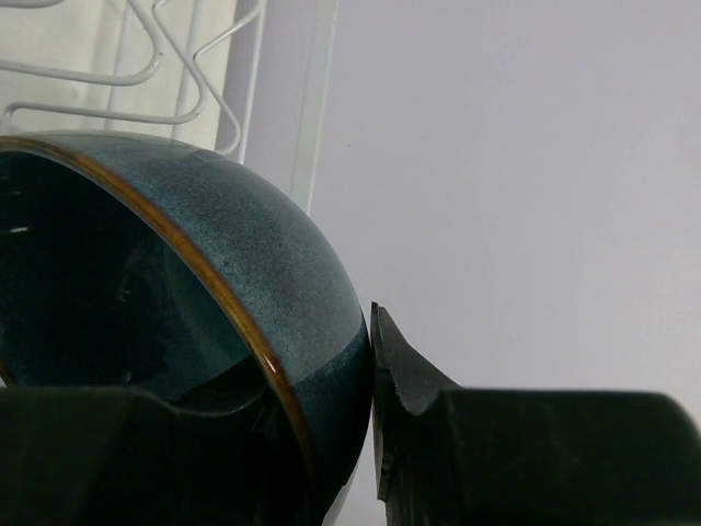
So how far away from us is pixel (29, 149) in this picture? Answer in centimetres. Roughly 8.7 centimetres from the viewpoint.
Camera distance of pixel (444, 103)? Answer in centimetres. That's 37.9 centimetres.
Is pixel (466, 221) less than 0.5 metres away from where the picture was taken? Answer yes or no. Yes
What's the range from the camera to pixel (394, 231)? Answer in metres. 0.377 metres, roughly.
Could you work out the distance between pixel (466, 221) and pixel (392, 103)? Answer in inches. 4.9 inches or so.
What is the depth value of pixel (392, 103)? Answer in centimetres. About 38.4 centimetres.
